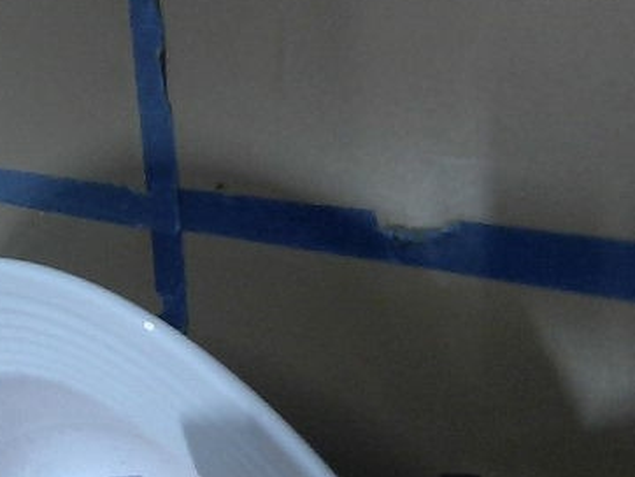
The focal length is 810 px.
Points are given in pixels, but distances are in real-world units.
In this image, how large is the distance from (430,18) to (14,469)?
0.538ft

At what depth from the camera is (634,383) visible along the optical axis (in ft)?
0.441

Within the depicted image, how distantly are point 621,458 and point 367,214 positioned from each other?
0.193ft

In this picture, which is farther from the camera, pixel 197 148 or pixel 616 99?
pixel 197 148

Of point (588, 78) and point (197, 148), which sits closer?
point (588, 78)

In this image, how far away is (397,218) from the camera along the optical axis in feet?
0.490

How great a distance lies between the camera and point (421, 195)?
0.145m

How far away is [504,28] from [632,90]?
2.1cm

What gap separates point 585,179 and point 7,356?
12.5 centimetres

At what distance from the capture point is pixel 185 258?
0.181 m

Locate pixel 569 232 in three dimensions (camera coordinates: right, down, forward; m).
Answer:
(0.040, -0.001, 0.133)

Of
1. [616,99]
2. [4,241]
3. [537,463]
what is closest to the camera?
[616,99]

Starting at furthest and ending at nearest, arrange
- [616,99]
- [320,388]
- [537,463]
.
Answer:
[320,388], [537,463], [616,99]

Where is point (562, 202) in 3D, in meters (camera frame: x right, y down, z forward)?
(0.038, -0.006, 0.133)

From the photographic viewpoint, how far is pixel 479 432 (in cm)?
15.2

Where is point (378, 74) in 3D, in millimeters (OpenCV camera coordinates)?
(11, -29, 144)

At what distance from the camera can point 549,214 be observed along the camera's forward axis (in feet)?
0.441

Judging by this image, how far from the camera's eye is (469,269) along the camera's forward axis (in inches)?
5.69

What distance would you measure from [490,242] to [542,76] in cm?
2.9

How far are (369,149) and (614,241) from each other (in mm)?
44

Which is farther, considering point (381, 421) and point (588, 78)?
point (381, 421)

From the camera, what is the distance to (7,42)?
19.6 cm

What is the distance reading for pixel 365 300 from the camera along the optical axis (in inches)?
6.21
